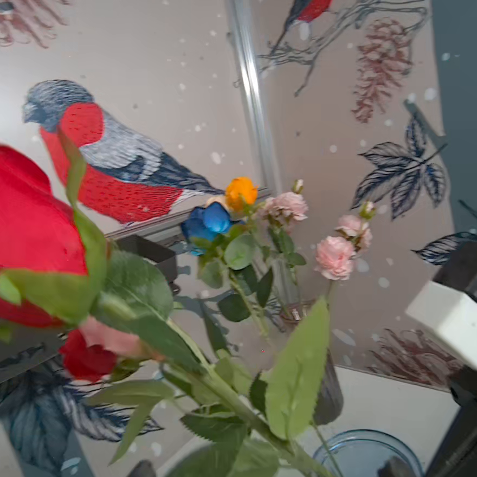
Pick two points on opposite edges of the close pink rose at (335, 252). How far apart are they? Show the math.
Real size ≈ 6.9 cm
Edges: (332, 279), (337, 236)
Size in the image = √((337 - 332)² + (279 - 236)²) = 43 px
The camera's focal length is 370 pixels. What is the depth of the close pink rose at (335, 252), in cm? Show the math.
Depth = focal length × real size / size in the image = 370 × 6.9 / 43 = 59.4 cm
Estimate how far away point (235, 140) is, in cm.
87.1
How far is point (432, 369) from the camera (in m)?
0.816
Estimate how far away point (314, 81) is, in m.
0.770
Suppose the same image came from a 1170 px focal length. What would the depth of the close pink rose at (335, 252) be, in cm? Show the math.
Depth = focal length × real size / size in the image = 1170 × 6.9 / 43 = 187.7 cm
